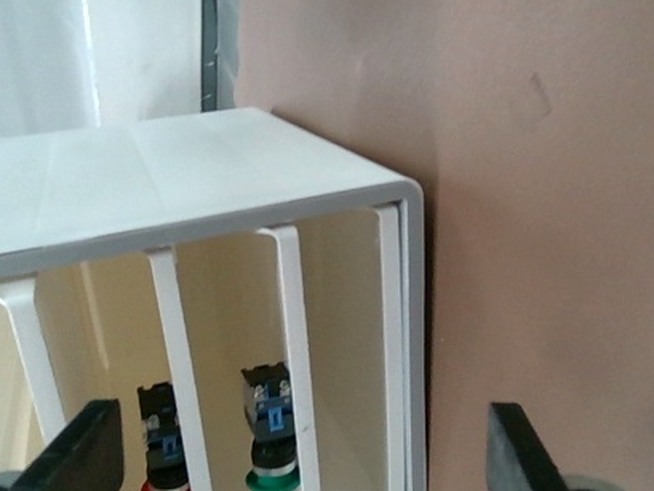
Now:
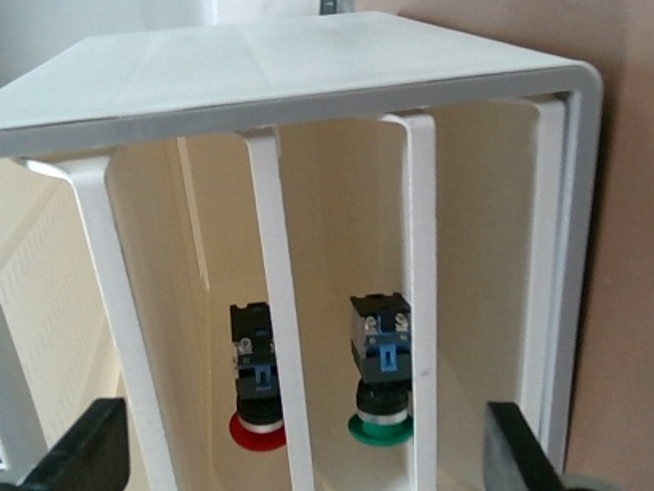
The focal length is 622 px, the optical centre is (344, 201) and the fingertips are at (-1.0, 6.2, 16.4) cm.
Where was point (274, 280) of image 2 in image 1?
[175, 364]
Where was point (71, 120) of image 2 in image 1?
[1, 253]
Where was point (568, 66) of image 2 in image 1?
[397, 181]
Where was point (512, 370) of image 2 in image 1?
[378, 415]
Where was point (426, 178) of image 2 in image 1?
[294, 274]
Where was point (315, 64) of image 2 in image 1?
[203, 182]
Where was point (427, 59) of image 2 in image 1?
[292, 177]
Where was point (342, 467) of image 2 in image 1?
out of view
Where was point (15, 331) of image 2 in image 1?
out of view
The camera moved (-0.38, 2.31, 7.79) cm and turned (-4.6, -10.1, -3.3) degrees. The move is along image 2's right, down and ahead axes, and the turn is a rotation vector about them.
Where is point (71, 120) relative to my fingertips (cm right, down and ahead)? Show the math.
In image 1: (1, 253)
Lens distortion: small
With the camera's turn undone = (1, 253) rotated by (4.6, 10.1, 3.3) degrees = (132, 186)
Shift in y = 186 − 120 = 66 px
Pixels from centre = 186 − 201 = -15 px
Depth = (focal length × move down − pixels from centre × move ahead) ÷ shift = (622 × 2.31 − (-15) × 7.79) ÷ 66 = (1436.82 − (-116.85)) ÷ 66 = 1553.67 ÷ 66 = 23.5 cm
Right of the camera = (x − centre x) × depth ÷ focal length = (71 − 344) × 23.5 ÷ 622 = -10.3 cm
Down from the camera = (y − centre y) × depth ÷ focal length = (120 − 201) × 23.5 ÷ 622 = -3.1 cm
From the fingertips = (right, down, depth) − fingertips = (-10.3, -3.1, 23.5) − (-1.0, 6.2, 16.4) = (-9.3, -9.3, 7.1) cm
Between the fingers? no
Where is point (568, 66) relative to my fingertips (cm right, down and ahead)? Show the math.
In image 1: (397, 181)
Lens distortion: small
With the camera's turn undone = (397, 181) rotated by (4.6, 10.1, 3.3) degrees = (514, 136)
Shift in y = 136 − 66 = 70 px
Pixels from centre = 136 − 201 = -65 px
Depth = (focal length × move down − pixels from centre × move ahead) ÷ shift = (622 × 2.31 − (-65) × 7.79) ÷ 70 = (1436.82 − (-506.35)) ÷ 70 = 1943.17 ÷ 70 = 27.8 cm
Right of the camera = (x − centre x) × depth ÷ focal length = (568 − 344) × 27.8 ÷ 622 = 10.0 cm
Down from the camera = (y − centre y) × depth ÷ focal length = (66 − 201) × 27.8 ÷ 622 = -6.0 cm
From the fingertips = (right, down, depth) − fingertips = (10.0, -6.0, 27.8) − (-1.0, 6.2, 16.4) = (11.0, -12.2, 11.4) cm
Between the fingers? no
